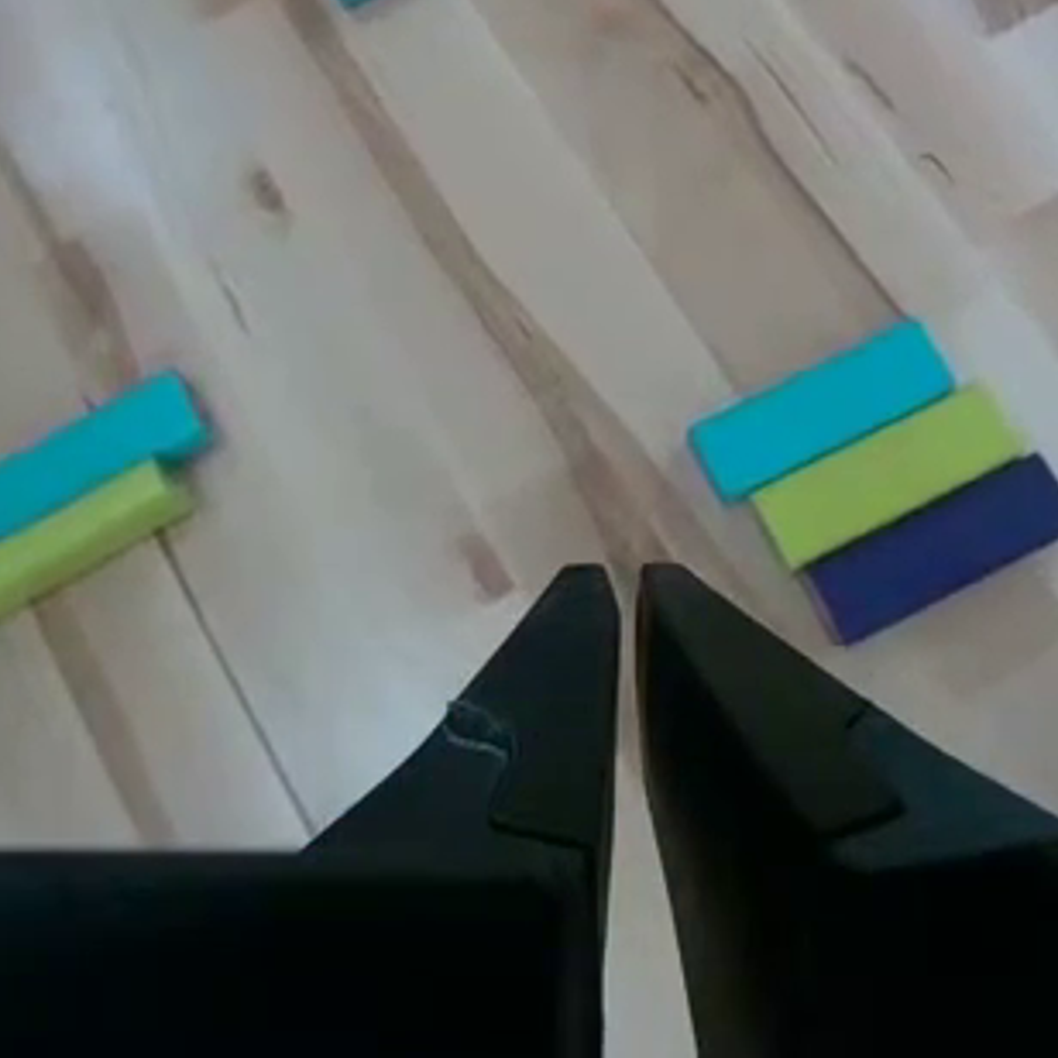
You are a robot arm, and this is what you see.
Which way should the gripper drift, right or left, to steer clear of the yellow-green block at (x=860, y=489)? left
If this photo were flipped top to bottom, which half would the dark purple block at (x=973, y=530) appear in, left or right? right
